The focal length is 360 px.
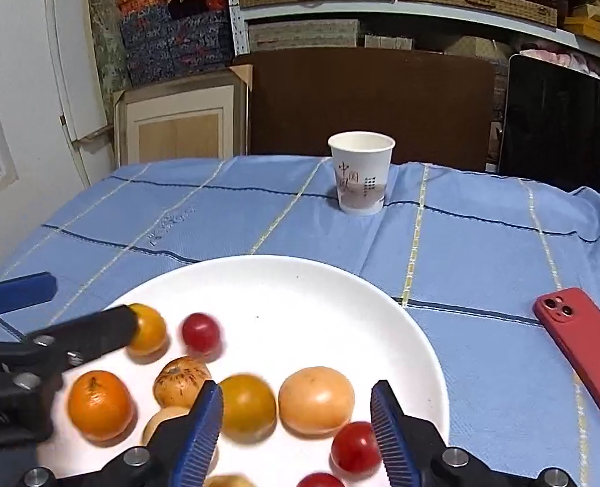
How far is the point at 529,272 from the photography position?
30.8cm

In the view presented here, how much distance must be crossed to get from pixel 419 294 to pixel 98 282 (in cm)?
32.4

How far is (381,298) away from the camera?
24.2cm

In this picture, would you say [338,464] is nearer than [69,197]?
Yes

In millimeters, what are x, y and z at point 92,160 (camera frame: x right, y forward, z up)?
(-905, 1364, 397)

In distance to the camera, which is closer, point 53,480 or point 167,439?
point 53,480

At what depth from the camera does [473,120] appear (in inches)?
40.35

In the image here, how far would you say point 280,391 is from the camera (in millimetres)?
194

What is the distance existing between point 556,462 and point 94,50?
1.793 m

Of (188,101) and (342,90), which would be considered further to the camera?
(188,101)

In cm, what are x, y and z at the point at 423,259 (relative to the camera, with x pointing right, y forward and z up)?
(12.1, 33.4, -1.3)

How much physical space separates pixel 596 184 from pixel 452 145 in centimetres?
52.1

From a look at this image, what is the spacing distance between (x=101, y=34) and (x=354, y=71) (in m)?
1.111

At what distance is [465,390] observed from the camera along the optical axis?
210 mm

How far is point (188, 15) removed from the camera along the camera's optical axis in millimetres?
1239

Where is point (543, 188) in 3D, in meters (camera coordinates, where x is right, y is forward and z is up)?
(0.365, 0.447, 0.098)

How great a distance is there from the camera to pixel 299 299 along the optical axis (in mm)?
274

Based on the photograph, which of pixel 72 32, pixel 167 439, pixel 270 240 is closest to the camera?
pixel 167 439

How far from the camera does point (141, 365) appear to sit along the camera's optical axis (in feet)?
0.772

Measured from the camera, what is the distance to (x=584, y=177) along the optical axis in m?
0.879

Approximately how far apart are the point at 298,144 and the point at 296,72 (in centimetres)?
26.3

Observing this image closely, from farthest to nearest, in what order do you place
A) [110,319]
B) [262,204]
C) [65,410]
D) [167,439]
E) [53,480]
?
[262,204]
[65,410]
[110,319]
[167,439]
[53,480]

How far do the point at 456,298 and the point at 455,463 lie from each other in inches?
9.44
